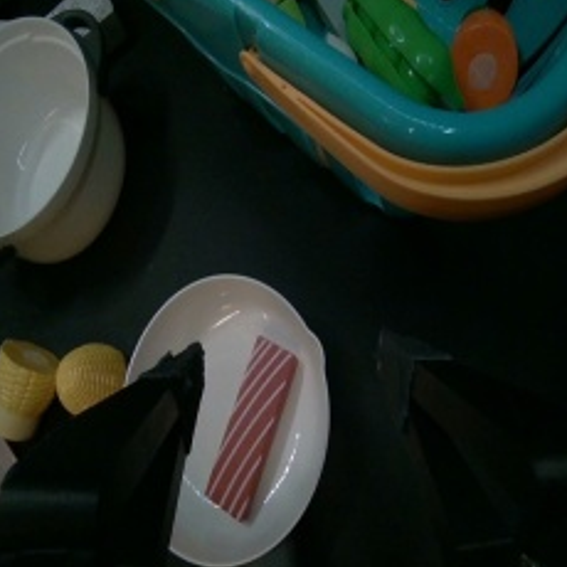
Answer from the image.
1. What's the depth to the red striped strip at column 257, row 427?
About 0.194m
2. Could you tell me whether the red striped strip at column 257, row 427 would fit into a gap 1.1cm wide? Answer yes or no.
No
